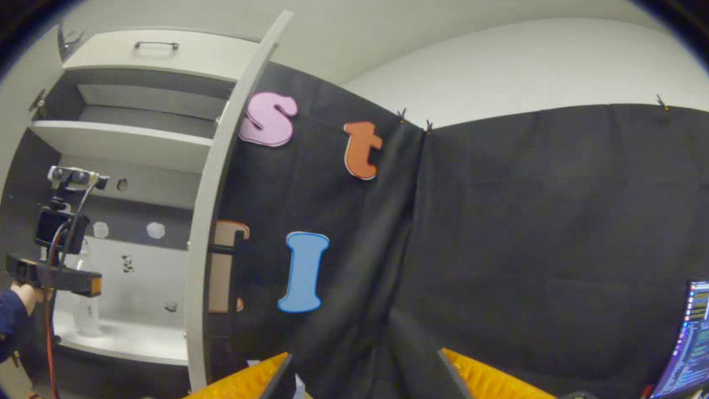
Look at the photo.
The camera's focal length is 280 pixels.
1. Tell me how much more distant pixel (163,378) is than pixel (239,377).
approx. 12.1 inches
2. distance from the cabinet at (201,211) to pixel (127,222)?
approx. 21.5 inches
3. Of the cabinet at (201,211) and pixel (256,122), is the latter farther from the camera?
yep
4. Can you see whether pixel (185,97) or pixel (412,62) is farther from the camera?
pixel (412,62)
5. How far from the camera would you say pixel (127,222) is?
approx. 19.9 inches
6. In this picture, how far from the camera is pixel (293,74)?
approx. 37.2 inches
